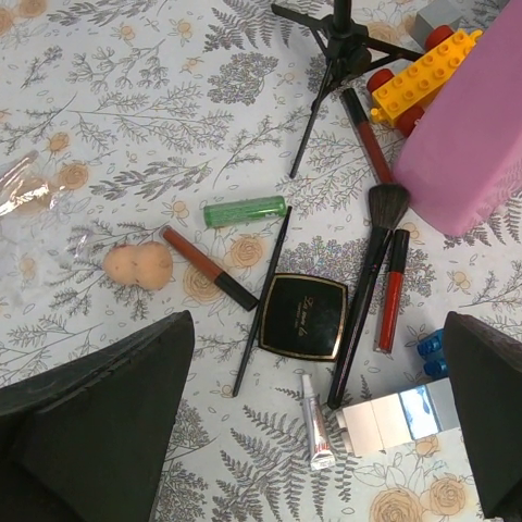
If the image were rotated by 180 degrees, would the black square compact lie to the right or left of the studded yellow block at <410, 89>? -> right
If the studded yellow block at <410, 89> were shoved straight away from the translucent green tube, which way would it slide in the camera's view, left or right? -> right
